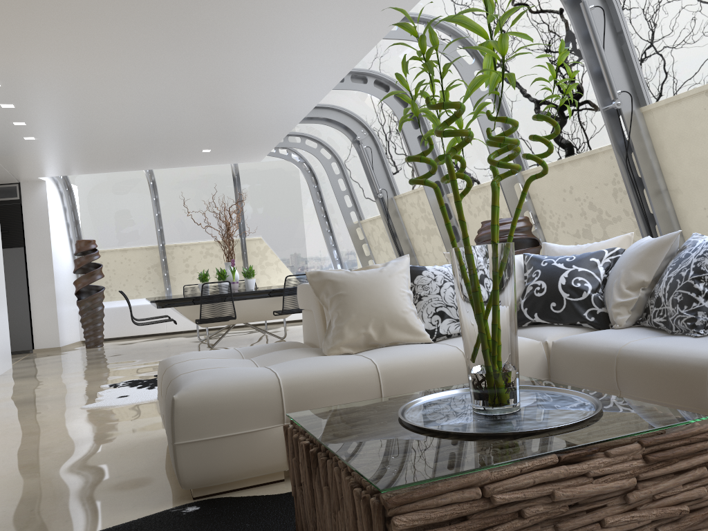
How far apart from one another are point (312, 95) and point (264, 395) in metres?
4.92

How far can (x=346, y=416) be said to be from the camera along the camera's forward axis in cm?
201

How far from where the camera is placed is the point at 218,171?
1153 centimetres

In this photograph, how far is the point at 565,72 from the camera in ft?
17.1

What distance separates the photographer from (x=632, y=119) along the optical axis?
4.60 m

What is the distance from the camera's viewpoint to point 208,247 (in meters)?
11.9

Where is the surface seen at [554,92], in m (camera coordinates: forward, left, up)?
(5.41, -1.77, 1.52)

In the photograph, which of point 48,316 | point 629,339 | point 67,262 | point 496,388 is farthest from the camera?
point 67,262

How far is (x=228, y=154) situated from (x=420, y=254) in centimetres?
343

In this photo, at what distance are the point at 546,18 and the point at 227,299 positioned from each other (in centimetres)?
480

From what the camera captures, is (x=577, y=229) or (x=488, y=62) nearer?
(x=488, y=62)

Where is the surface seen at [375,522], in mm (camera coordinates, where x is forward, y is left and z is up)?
(1338, -48, -560)

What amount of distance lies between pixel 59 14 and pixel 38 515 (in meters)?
3.45

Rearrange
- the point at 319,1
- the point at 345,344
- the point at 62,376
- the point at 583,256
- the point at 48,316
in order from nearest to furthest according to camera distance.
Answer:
the point at 345,344 < the point at 583,256 < the point at 319,1 < the point at 62,376 < the point at 48,316

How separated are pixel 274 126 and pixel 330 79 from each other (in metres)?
1.97

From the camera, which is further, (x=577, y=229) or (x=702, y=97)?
(x=577, y=229)

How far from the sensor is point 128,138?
26.5 ft

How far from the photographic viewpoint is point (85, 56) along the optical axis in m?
5.17

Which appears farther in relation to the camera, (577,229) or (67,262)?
(67,262)

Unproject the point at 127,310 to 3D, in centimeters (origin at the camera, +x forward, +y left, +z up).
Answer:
(1152, 425, -84)

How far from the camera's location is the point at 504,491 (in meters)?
1.41

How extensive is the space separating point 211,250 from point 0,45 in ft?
23.8

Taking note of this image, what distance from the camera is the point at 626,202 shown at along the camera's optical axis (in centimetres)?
506
